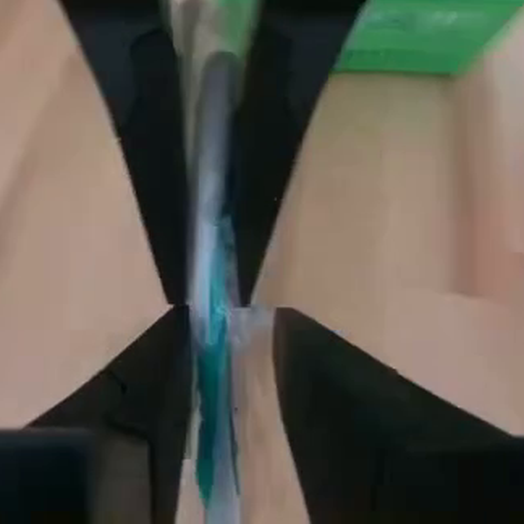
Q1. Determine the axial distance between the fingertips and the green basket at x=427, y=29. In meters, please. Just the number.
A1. 0.172

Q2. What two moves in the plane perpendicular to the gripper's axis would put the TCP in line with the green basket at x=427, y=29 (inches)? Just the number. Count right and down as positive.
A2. +3.9, -2.4

